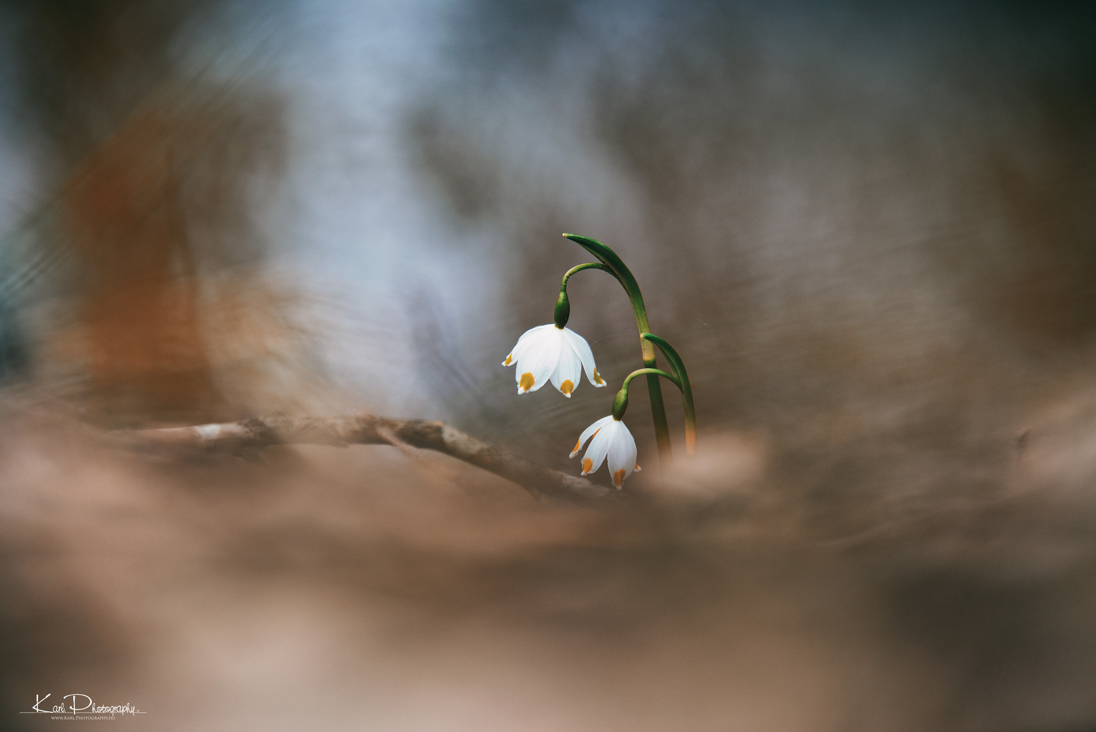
### I'm wondering how far the leucojum vernum plant located at (576, 357) is from the white flower located at (553, 360). Answer in a sentence.
My estimate is 6 mm.

### camera to the leucojum vernum plant located at (576, 357) distance pls
Tell me briefly.
160 mm from the camera.

### Estimate how far from the lens the white flower located at (553, 360) is. Tell me briefly.
Close to 157 mm.

### Is the spot at (298, 436) or is the spot at (924, 503) the farther one from the camera? Answer in a sentence.
The farther one is the spot at (298, 436).

### From the spot at (298, 436), how far is the spot at (924, 503)? Tell me briefly.
Just about 162 mm.

